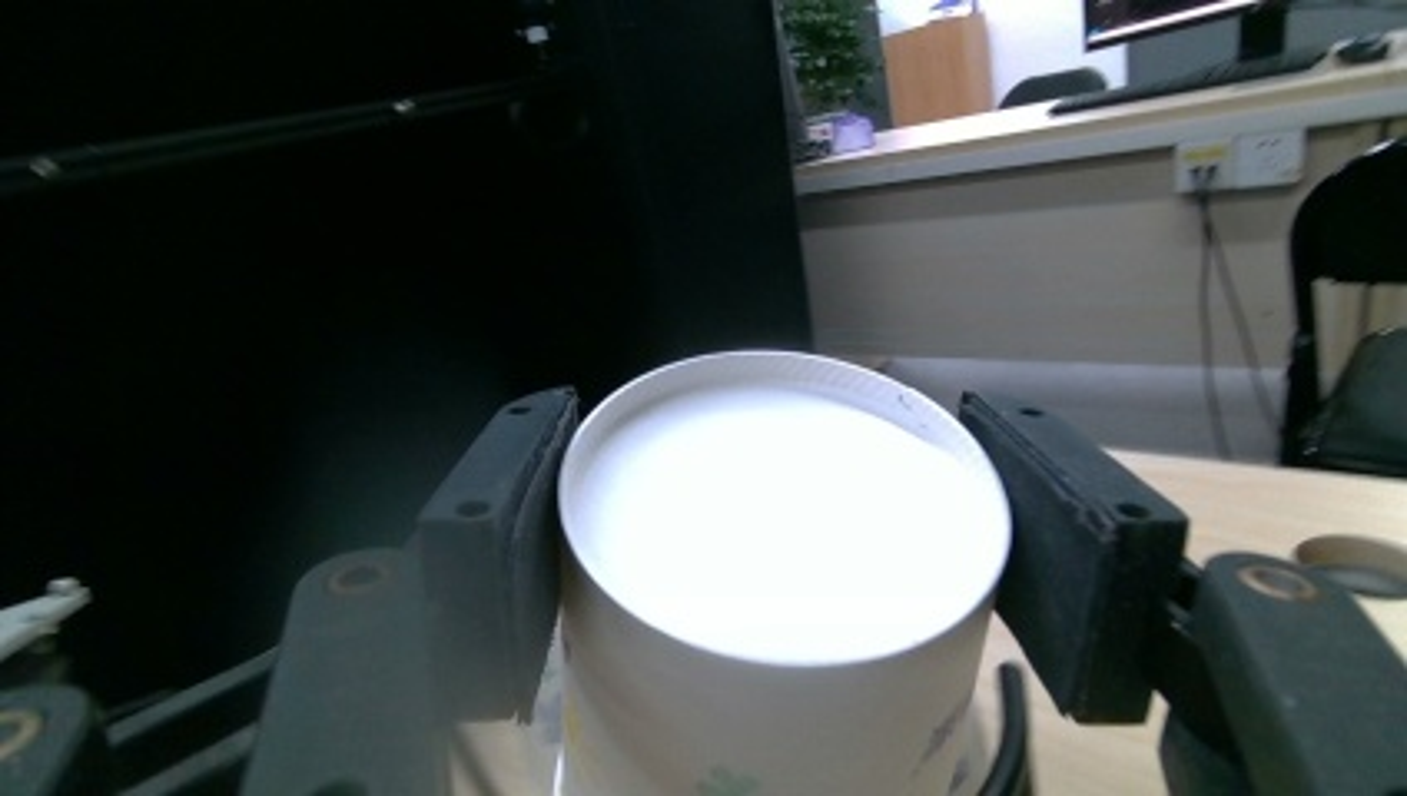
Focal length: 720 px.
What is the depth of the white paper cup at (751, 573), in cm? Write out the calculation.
True span ≈ 4.7 cm
Opposite edges: (565, 573), (1000, 573)
Apparent span = 1000 − 565 = 435 px
Distance = focal length × true span ÷ apparent span = 720 × 4.7 ÷ 435 = 7.8 cm
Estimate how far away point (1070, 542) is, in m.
0.08
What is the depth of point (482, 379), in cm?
140.4
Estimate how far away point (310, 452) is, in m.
1.18
